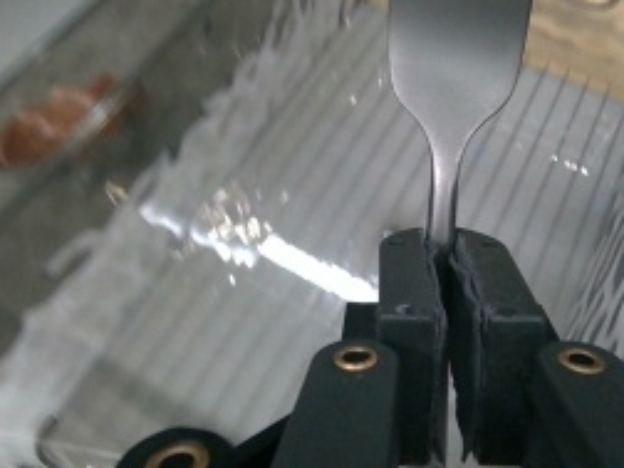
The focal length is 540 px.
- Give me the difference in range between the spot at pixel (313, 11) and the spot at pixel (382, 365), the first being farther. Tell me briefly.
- By about 17.5 cm.
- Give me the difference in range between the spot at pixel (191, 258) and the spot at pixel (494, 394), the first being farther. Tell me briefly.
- By about 14.8 cm.
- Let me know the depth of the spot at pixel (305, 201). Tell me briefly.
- It's roughly 22.4 cm from the lens.
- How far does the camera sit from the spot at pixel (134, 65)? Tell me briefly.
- About 19.9 cm.
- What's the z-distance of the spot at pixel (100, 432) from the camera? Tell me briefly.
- It's roughly 19.6 cm from the lens.
